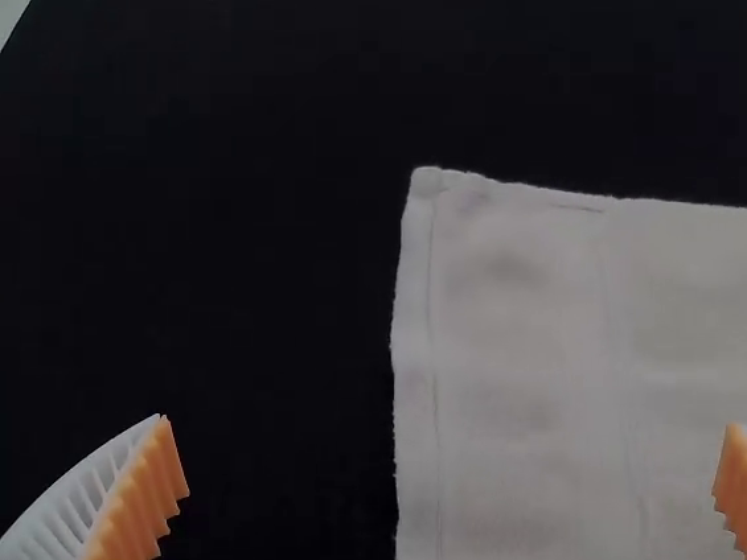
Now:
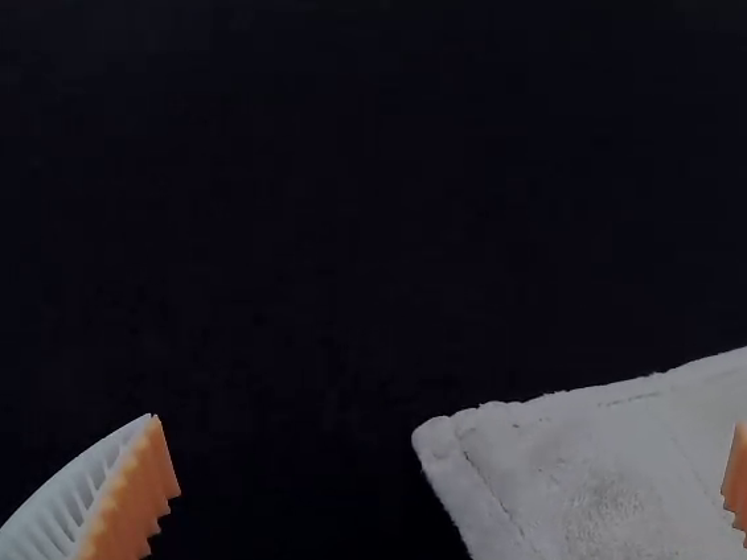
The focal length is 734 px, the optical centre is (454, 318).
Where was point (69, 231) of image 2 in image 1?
[101, 302]
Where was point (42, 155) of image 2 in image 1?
[82, 218]
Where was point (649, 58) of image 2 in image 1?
[701, 141]
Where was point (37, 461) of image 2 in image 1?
hidden
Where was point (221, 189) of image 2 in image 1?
[249, 272]
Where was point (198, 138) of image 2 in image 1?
[233, 215]
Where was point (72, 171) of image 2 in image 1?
[108, 238]
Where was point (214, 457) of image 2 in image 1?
[217, 536]
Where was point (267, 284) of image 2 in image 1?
[283, 374]
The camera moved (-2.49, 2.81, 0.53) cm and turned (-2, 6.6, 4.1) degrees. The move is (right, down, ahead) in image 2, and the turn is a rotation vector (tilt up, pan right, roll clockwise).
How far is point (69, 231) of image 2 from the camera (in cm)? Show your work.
Same point in image 1: (101, 302)
Lens distortion: too large to triangulate
Estimated depth ≈ 23.5 cm
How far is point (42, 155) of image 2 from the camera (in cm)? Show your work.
Same point in image 1: (82, 218)
Lens distortion: too large to triangulate
Estimated depth ≈ 25.2 cm
